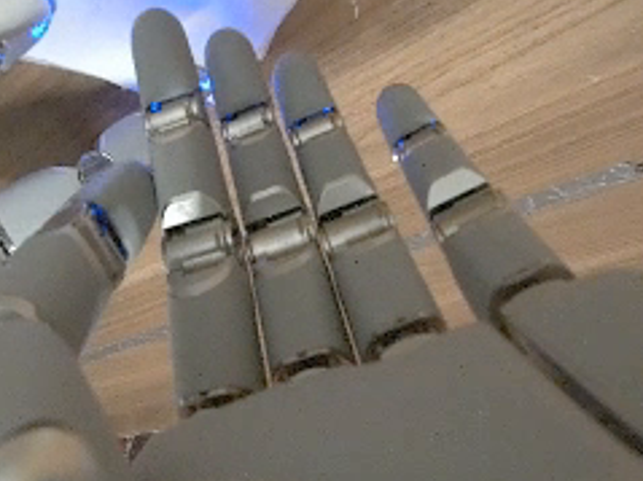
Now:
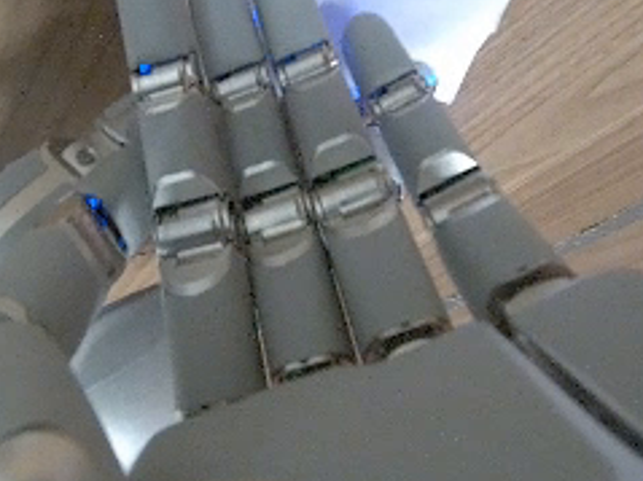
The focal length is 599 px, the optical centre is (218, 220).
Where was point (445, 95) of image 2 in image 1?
hidden
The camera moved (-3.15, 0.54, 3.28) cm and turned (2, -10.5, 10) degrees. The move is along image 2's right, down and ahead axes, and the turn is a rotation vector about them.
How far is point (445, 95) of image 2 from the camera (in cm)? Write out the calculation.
Match in image 1: hidden, so can't triangulate
Depth ≈ 21.5 cm
